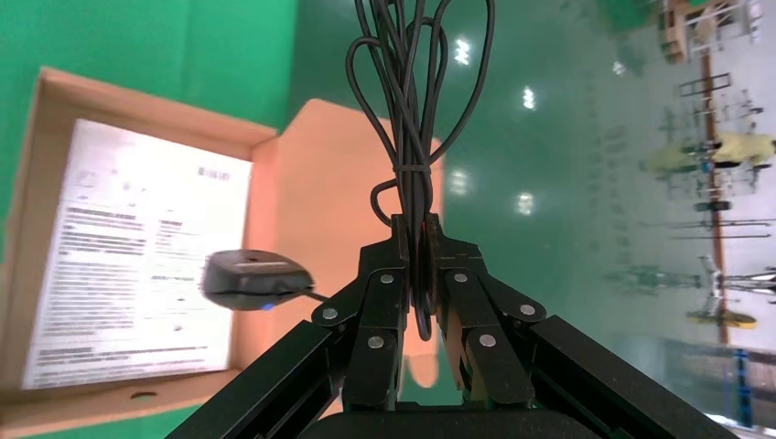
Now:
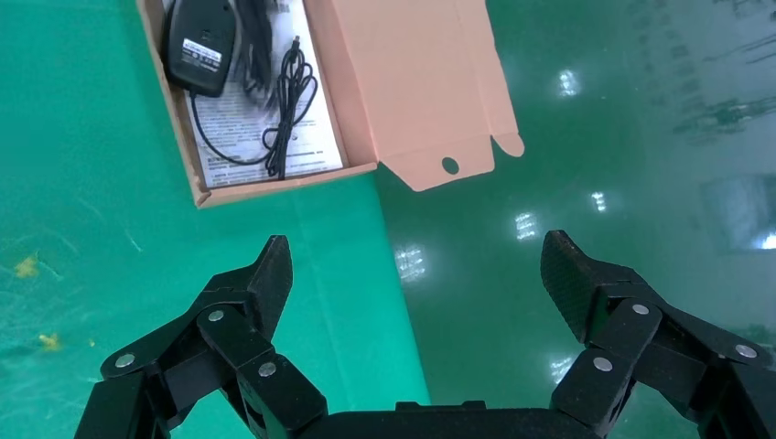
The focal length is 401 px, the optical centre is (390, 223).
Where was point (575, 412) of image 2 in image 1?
on the gripper
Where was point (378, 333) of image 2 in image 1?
out of view
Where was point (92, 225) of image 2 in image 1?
out of view
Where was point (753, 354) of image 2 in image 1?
on the gripper
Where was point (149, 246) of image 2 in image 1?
out of view
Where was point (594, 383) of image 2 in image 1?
on the gripper
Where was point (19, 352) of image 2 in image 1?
out of view
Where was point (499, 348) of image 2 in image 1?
out of view
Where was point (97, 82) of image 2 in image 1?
out of view
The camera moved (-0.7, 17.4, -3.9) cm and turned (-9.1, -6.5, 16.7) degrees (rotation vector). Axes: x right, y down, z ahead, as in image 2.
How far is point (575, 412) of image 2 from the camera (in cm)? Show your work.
Same point in image 1: it moves with the camera, so can't triangulate
Estimated depth: about 6.9 cm
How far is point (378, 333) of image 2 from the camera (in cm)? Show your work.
Same point in image 1: out of view, so can't triangulate
Estimated depth: about 46.6 cm
